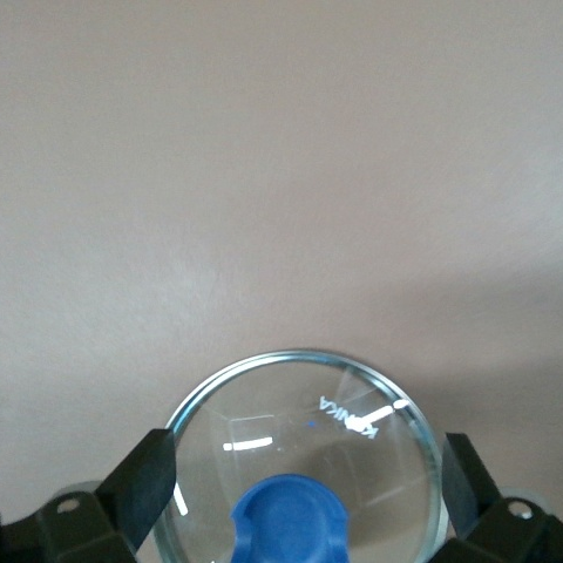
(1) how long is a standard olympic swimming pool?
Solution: a standard olympic pool is 50 metres long.
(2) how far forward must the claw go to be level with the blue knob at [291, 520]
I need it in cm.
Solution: 4.7 cm
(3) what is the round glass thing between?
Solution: it's between the two black gripper fingers.
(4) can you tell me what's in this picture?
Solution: a clear round glass lid with a blue knob sits between two black gripper fingers over a plain, pale beige-grey surface.
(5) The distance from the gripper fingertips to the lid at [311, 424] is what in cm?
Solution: 10.3 cm
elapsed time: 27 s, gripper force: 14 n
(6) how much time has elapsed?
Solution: 27 seconds have elapsed.
